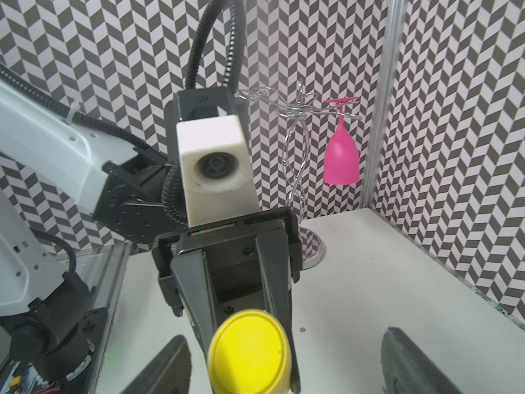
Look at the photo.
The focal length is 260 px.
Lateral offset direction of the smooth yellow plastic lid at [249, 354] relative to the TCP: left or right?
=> left
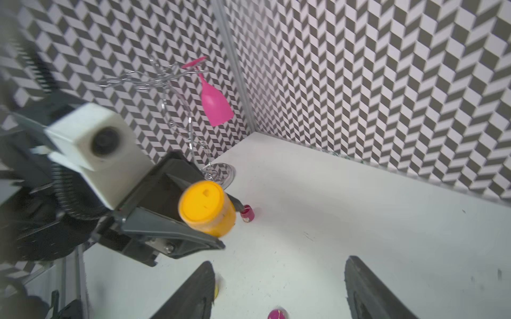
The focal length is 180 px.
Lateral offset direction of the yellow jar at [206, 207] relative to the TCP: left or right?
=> left
